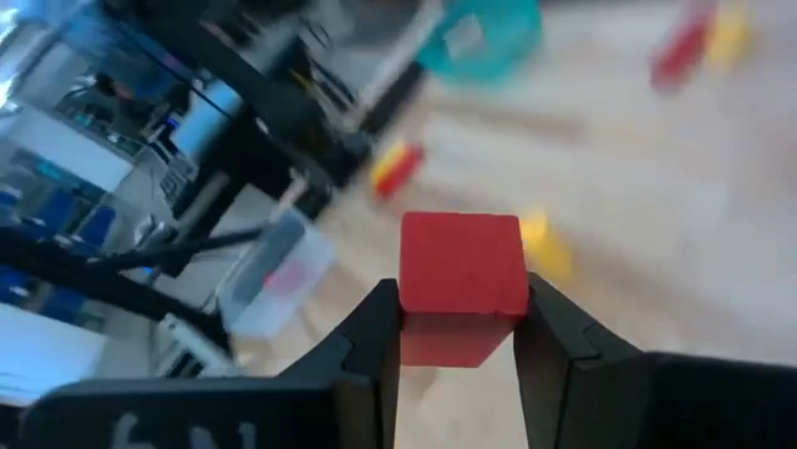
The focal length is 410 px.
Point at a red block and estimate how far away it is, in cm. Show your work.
Position in the image: (463, 284)
Endpoints: (400, 288), (528, 292)
Apparent size = sqrt((528 - 400)**2 + (292 - 288)**2) = 128 px
Physical size ~ 2.8 cm
Distance = focal length * physical size / apparent size = 410 * 2.8 / 128 = 9.0 cm
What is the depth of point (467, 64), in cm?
56.6
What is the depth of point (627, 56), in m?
0.451
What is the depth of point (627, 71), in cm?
44.0
